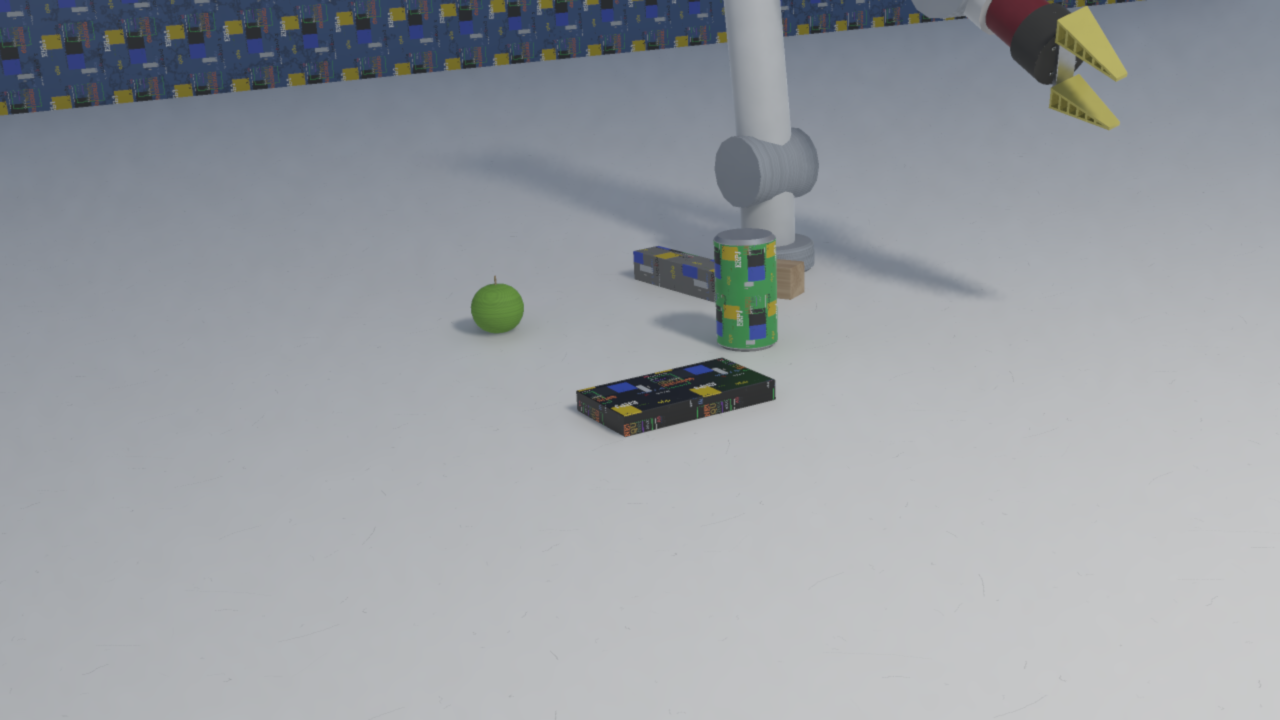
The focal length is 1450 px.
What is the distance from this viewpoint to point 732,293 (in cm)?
153.5

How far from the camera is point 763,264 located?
1.53 m

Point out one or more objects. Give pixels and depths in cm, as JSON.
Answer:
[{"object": "box", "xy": [675, 396], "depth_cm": 135.8}, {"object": "can", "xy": [746, 289], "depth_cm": 152.9}]

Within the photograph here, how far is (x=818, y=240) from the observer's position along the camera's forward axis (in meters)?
2.04

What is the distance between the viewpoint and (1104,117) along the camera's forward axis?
1454 mm

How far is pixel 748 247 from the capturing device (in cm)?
151.5

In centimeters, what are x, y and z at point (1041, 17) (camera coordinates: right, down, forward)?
(40.3, -34.4, 146.2)

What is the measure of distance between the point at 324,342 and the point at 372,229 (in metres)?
0.62

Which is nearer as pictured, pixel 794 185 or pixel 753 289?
pixel 753 289

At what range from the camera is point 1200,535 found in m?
1.07

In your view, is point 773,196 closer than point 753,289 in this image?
No

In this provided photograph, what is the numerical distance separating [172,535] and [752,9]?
0.99 m

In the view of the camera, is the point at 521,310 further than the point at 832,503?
Yes

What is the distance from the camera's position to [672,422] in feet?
4.41

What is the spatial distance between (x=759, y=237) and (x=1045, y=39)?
34.6cm

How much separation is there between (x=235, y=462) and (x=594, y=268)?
73.8 cm

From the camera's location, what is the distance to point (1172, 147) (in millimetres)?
2615

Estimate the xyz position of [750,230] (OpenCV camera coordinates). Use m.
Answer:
(0.119, -0.139, 1.560)
